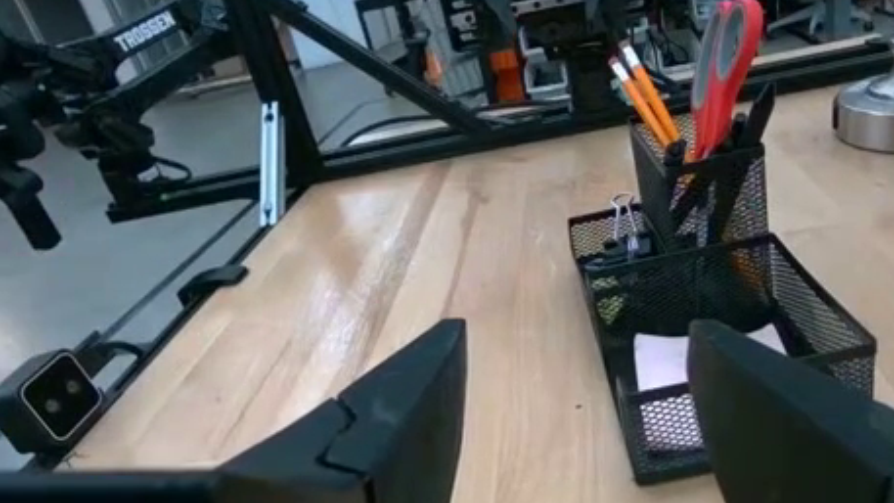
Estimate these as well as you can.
Horizontally, the organizer seen at (x=736, y=282) is offset from the gripper to the right.
For the fingertips to be even with the organizer seen at (x=736, y=282), the arm must advance 8.7 in.
The move that takes the tool tip to the red-handled scissors, in its own frame, is 4.5 in to the right, 1.7 in up and 10.9 in forward.
